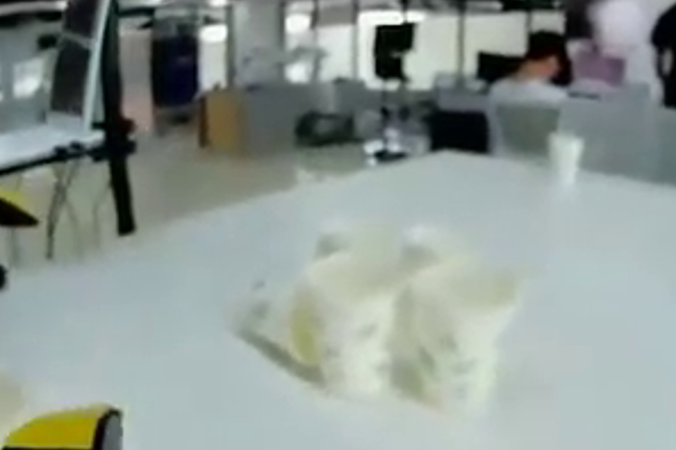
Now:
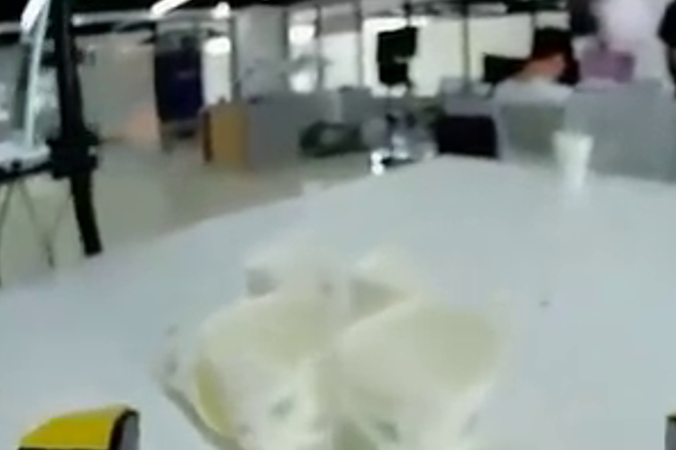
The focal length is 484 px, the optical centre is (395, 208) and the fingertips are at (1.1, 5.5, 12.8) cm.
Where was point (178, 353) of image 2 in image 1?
[270, 299]
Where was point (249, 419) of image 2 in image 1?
[338, 342]
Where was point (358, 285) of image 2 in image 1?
[408, 249]
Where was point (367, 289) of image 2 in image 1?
[417, 252]
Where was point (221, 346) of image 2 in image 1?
[322, 283]
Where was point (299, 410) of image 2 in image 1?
[378, 332]
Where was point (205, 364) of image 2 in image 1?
[306, 298]
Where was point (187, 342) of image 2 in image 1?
[282, 288]
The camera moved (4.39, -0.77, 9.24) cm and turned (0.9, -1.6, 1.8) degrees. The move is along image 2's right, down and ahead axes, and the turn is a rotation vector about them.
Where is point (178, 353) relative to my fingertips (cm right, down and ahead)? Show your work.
Same point in image 1: (270, 299)
Lens distortion: too large to triangulate
Depth ≈ 25.3 cm
Right of the camera ≈ -12.7 cm
Down from the camera ≈ 8.5 cm
Offset = (right, down, depth) - fingertips = (-12.7, 8.5, 25.3) - (1.1, 5.5, 12.8) = (-13.8, 3.0, 12.5) cm
Between the fingers? no
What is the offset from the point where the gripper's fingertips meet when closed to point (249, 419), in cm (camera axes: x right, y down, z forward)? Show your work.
Same point in image 1: (338, 342)
Lens distortion: too large to triangulate
Depth ≈ 20.3 cm
Right of the camera ≈ -6.8 cm
Down from the camera ≈ 9.9 cm
Offset = (right, down, depth) - fingertips = (-6.8, 9.9, 20.3) - (1.1, 5.5, 12.8) = (-7.9, 4.4, 7.5) cm
Between the fingers? no
